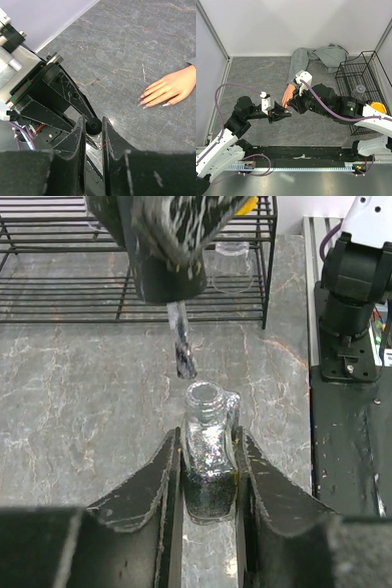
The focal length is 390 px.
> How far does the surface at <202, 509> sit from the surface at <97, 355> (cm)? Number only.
44.9
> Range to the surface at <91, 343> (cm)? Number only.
55.4
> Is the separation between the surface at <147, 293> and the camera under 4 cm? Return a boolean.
False
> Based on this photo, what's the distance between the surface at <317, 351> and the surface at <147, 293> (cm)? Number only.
47.6
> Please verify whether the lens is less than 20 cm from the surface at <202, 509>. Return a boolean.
True
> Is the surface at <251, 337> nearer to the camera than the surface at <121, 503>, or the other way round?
surface at <121, 503>
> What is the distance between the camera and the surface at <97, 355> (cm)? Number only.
53.9
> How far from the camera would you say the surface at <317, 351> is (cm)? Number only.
52.5
